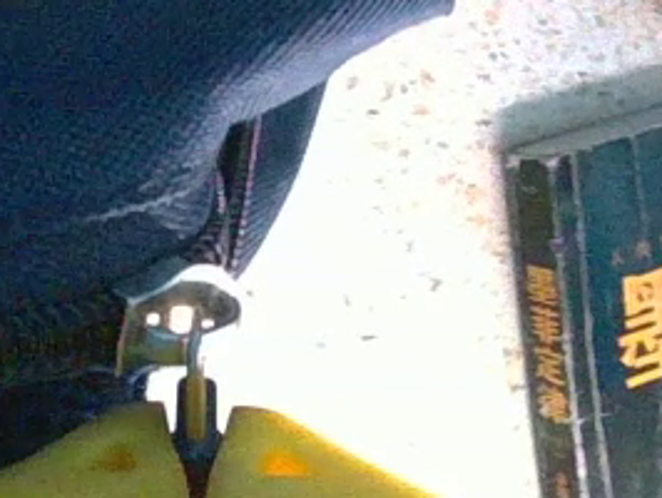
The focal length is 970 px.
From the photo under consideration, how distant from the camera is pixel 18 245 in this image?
0.110 m

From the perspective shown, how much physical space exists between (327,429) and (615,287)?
0.076 m

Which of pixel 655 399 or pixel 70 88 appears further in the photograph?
pixel 655 399

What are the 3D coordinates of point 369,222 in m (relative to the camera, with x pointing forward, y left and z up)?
(0.212, -0.008, 0.006)

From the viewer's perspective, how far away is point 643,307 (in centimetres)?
24.3

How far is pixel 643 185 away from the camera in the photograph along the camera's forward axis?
0.778 feet

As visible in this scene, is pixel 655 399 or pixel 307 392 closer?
pixel 307 392

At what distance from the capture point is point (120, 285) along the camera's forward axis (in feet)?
0.384

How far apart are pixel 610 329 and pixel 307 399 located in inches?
2.98

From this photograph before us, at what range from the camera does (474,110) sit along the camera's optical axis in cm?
22.6

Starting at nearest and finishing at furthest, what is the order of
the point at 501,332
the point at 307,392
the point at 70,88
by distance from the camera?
1. the point at 70,88
2. the point at 307,392
3. the point at 501,332

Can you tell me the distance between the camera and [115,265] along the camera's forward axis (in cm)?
11.7

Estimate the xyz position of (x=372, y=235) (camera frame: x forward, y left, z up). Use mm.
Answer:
(213, -8, 3)

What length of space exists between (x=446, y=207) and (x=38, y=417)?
125 mm

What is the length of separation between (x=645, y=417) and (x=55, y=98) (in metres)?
0.181

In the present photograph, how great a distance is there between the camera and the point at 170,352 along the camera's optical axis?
115 mm

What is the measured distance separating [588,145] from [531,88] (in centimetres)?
2.0

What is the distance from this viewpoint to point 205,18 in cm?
12.8

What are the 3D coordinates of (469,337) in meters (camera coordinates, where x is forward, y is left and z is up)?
(0.233, -0.031, -0.019)

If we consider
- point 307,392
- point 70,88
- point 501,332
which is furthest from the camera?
point 501,332

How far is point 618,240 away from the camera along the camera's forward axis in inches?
9.27

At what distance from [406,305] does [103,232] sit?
11.5cm

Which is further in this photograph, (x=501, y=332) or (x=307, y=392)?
(x=501, y=332)
